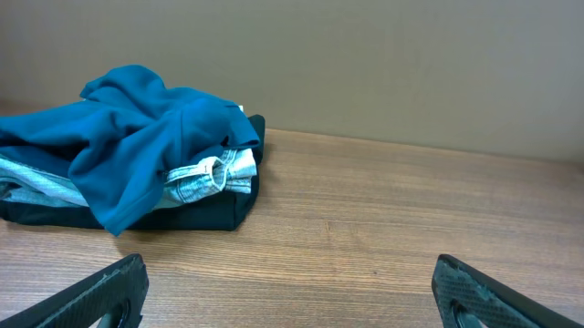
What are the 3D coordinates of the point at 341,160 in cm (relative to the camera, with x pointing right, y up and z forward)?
(8.9, 0.8, 53.8)

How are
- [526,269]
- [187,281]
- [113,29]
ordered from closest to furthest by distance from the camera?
[187,281]
[526,269]
[113,29]

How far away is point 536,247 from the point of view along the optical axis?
0.40 m

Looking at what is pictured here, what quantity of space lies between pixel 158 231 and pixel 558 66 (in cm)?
75.6

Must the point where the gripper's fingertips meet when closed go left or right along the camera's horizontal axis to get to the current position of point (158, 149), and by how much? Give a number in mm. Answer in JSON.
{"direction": "left", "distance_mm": 130}

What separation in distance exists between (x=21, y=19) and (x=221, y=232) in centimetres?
52.2

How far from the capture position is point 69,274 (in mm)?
269

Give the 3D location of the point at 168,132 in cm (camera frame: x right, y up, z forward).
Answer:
(-12.8, 3.4, 30.4)

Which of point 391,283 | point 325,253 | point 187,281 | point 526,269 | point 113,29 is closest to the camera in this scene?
point 187,281

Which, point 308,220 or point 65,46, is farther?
point 65,46

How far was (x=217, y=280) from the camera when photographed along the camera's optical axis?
286mm

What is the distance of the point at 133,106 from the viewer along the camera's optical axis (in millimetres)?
399

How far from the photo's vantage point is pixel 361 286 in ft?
0.99

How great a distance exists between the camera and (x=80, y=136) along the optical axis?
268 mm

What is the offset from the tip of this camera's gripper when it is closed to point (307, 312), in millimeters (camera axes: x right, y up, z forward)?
(15, -101, 175)

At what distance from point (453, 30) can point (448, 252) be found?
0.40m

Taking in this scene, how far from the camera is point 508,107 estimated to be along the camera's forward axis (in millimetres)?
610

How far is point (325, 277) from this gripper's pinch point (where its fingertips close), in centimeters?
23.0

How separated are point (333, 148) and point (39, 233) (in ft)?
1.48

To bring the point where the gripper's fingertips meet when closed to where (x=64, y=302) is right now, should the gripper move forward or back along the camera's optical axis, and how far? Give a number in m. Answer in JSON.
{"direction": "back", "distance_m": 0.032}

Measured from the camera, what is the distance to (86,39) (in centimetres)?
51.8

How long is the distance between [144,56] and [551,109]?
0.82 metres

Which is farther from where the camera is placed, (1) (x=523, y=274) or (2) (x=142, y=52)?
(2) (x=142, y=52)

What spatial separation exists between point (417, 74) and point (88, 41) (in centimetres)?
60.7

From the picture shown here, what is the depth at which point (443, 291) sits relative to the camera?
0.09 metres

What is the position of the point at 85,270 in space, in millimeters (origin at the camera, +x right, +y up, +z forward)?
(-194, -98, 275)
